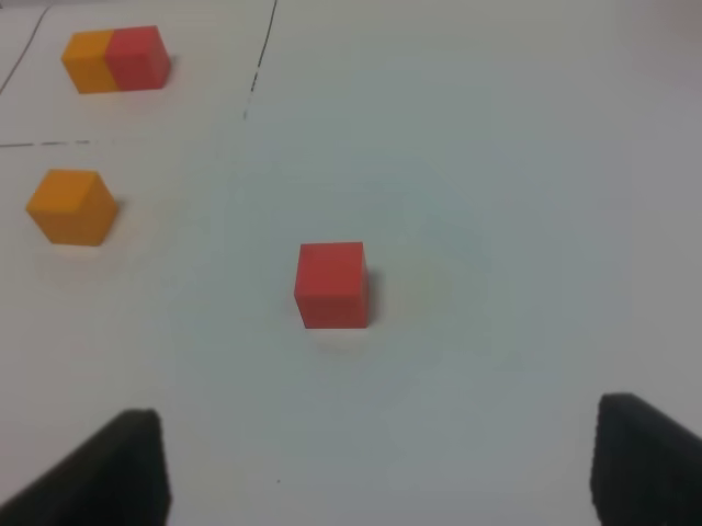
tool tip to the loose orange cube near (71, 206) along axis	35.0cm
gripper approach distance the loose red cube near (331, 285)	26.2cm
sideways offset of the loose orange cube near (71, 206) from fingertips	19.8cm left
